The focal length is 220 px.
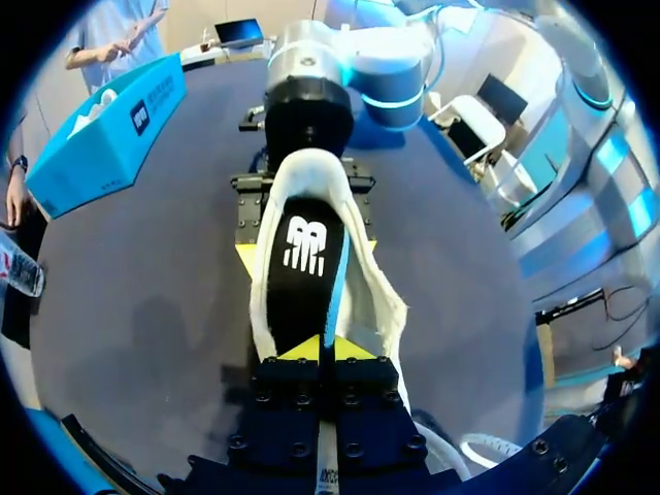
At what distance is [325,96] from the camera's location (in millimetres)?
120

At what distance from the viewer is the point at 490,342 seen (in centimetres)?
21.6

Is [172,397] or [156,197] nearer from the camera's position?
[172,397]

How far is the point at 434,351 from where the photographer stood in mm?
204

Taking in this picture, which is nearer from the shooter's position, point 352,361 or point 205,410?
point 352,361

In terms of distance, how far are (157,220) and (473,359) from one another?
1.436 ft

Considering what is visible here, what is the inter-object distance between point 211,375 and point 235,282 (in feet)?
0.321

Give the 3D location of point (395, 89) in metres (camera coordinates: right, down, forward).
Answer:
(0.089, -0.217, 0.220)

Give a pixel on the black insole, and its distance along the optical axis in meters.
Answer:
(303, 257), 0.155 meters

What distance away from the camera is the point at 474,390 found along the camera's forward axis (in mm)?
184

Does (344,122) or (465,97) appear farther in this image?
(465,97)

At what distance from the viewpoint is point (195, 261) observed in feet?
0.669

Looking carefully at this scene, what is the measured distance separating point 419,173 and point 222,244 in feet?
1.039

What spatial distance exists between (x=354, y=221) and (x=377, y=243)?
0.381 feet

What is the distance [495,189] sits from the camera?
1.433m

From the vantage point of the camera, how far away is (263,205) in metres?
0.184

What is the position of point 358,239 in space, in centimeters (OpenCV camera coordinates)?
(1.9, -0.8, 13.8)

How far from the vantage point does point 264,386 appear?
0.235ft
